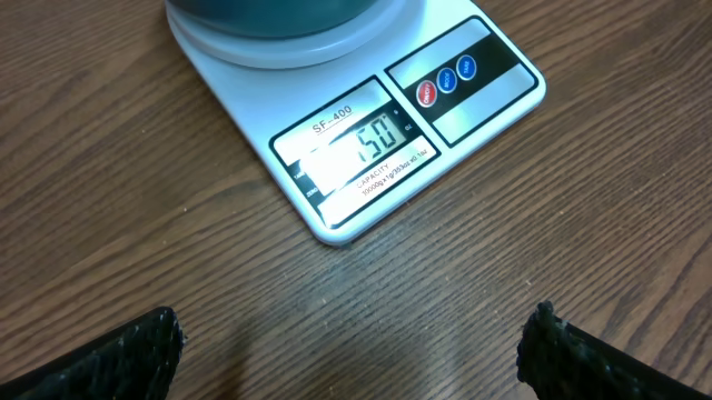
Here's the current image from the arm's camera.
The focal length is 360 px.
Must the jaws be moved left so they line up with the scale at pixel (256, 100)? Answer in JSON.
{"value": true}
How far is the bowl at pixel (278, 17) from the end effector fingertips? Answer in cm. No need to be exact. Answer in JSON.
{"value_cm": 13}
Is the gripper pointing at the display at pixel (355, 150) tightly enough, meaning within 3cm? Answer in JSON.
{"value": true}
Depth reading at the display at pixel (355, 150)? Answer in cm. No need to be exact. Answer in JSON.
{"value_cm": 18}
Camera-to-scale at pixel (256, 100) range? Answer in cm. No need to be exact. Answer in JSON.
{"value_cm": 19}
